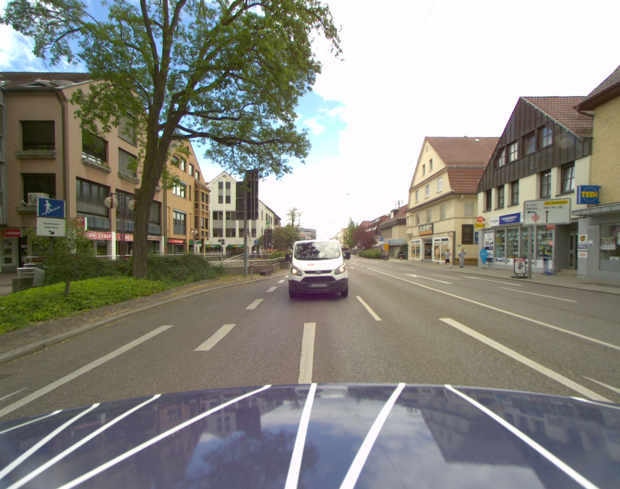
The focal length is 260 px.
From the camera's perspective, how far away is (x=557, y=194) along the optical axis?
578 inches

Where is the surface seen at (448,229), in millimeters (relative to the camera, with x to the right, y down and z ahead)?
(14368, -1482, 26663)

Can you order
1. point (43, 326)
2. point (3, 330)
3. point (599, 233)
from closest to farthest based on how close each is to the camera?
point (3, 330) → point (43, 326) → point (599, 233)

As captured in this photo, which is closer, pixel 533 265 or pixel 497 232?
pixel 533 265

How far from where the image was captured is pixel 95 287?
8201mm

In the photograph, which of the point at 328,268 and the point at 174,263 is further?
the point at 174,263

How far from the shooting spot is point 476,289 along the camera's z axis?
1048 centimetres

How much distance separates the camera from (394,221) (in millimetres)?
54990

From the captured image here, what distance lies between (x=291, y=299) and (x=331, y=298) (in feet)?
4.83

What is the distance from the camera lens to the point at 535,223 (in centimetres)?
1284

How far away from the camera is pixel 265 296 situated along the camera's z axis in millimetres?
9855

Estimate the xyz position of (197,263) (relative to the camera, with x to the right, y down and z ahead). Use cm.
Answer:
(-588, 102, 1371)

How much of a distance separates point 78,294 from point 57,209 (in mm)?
5682

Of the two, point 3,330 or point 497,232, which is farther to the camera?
point 497,232

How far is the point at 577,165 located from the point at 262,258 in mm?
37885

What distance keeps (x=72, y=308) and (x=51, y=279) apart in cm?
480

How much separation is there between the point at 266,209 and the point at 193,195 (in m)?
20.3

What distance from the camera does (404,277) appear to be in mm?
14816

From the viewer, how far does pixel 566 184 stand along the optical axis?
14.6m

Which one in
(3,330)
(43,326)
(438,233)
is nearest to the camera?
(3,330)

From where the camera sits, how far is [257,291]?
11.0m

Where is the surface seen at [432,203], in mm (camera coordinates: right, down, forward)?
(13932, -4665, 29560)

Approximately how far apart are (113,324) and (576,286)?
16.9m
